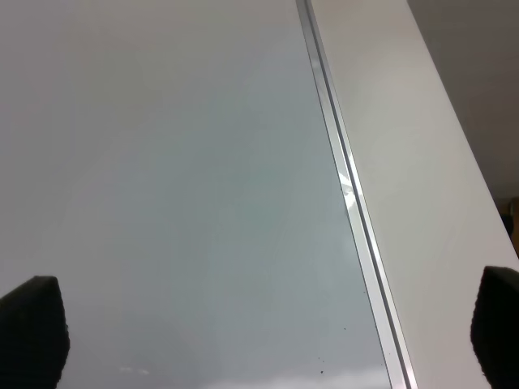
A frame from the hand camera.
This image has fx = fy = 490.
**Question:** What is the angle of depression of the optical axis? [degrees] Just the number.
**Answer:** 54

